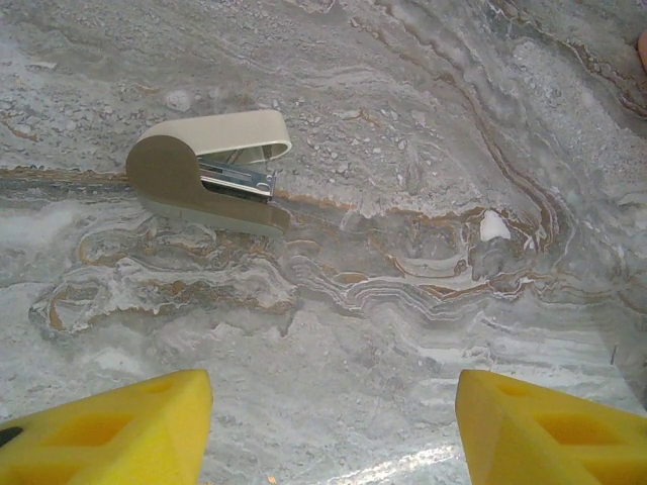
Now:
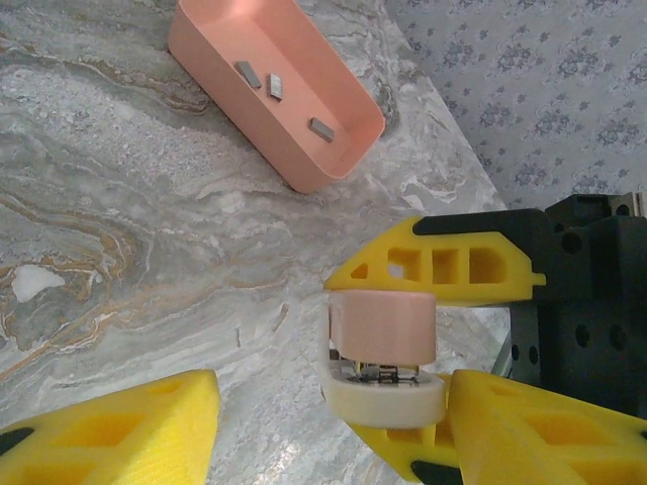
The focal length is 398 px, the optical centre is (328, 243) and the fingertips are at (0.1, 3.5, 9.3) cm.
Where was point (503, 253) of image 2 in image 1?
out of view
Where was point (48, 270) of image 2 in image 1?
[503, 221]
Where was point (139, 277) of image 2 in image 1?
[557, 257]
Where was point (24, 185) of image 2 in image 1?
[507, 143]
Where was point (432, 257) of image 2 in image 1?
out of view
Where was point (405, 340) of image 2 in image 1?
out of view
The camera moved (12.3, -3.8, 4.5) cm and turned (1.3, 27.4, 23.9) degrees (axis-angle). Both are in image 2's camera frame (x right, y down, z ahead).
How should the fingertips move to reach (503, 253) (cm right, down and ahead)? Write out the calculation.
Same point in image 1: out of view, so can't triangulate
Depth by eye ≈ 11.3 cm
Right of the camera = (x - centre x) × depth / focal length = (503 - 328) × 11.3 / 398 = 5.0 cm
Down from the camera = (y - centre y) × depth / focal length = (253 - 243) × 11.3 / 398 = 0.3 cm
Offset = (right, down, depth) - fingertips = (5.0, 0.3, 11.3) - (0.1, 3.5, 9.3) = (4.9, -3.2, 2.0) cm
Between the fingers? no
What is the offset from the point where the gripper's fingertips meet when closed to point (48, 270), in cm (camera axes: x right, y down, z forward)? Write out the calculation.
Same point in image 1: (503, 221)
Lens distortion: small
Without the rotation = (503, 221) rotated by (-1.3, -27.4, -23.9) degrees = (288, 206)
Parallax in x = 288 - 48 = 240 px
Pixels from centre = 288 - 328 = -40 px
Depth = (focal length × move right - pixels from centre × move ahead) / parallax = (398 × 12.3 - (-40) × 4.5) / 240 = (4895.4 - (-180)) / 240 = 5075.4 / 240 = 21.1 cm
Right of the camera ≈ -15.0 cm
Down from the camera ≈ 1.5 cm
Offset = (right, down, depth) - fingertips = (-15.0, 1.5, 21.1) - (0.1, 3.5, 9.3) = (-15.1, -2.0, 11.8) cm
Between the fingers? no
